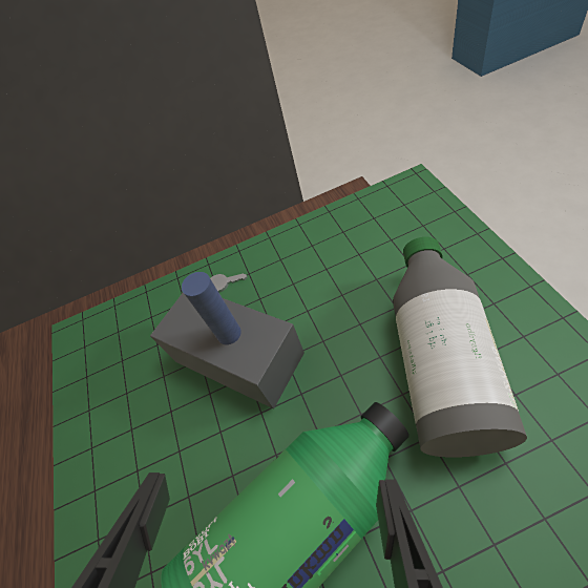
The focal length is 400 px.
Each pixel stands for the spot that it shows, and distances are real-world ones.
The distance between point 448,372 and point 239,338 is 14.9 cm.
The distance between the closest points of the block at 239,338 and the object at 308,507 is 4.3 cm.
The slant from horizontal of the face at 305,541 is 31 degrees.
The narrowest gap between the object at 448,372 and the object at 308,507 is 0.6 cm.
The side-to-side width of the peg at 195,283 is 1.9 cm.
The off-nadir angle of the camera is 37 degrees.
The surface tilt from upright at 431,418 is 40 degrees.
